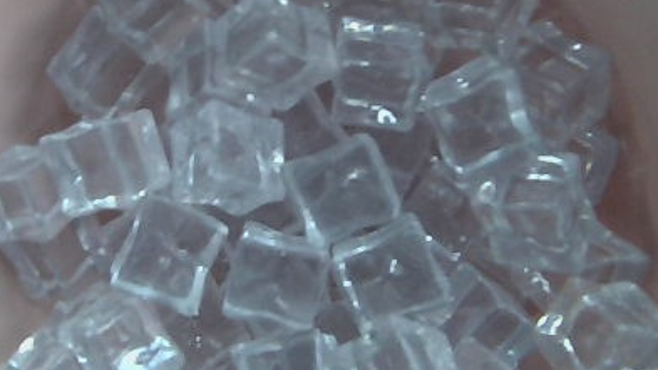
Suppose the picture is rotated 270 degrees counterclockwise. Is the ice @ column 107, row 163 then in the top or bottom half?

top

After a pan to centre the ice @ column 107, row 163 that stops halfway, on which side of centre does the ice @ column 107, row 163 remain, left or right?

left

